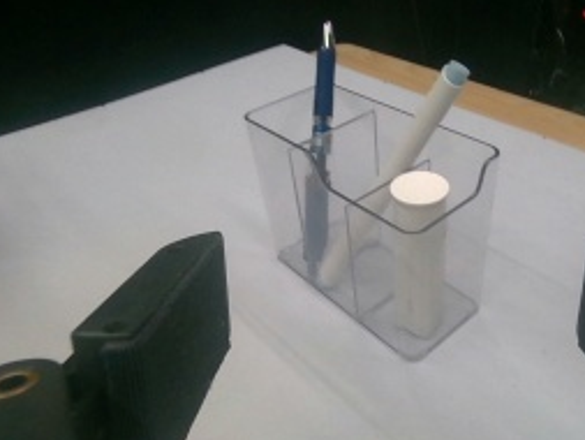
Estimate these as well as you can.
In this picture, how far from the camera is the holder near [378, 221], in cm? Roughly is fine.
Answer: 21 cm
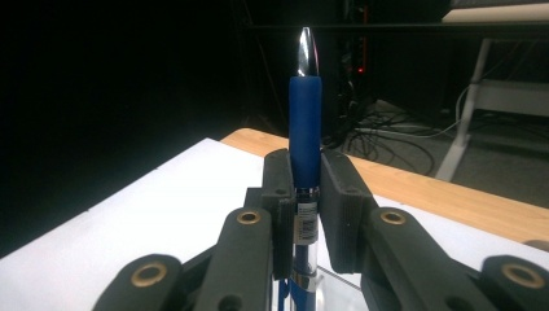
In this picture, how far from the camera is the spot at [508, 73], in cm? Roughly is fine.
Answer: 146 cm
